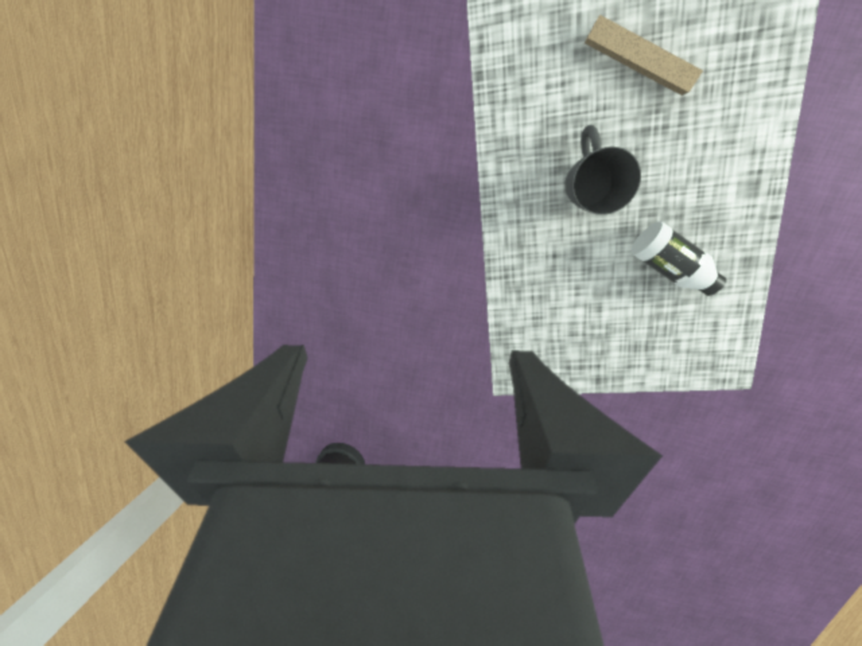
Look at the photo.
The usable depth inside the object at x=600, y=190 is 0.081 m.
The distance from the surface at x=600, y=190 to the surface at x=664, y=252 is 0.113 m.
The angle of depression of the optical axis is 69 deg.
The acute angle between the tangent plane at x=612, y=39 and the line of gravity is 89 deg.
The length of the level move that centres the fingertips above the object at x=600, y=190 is 0.168 m.
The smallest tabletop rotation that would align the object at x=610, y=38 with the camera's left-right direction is 26 deg.
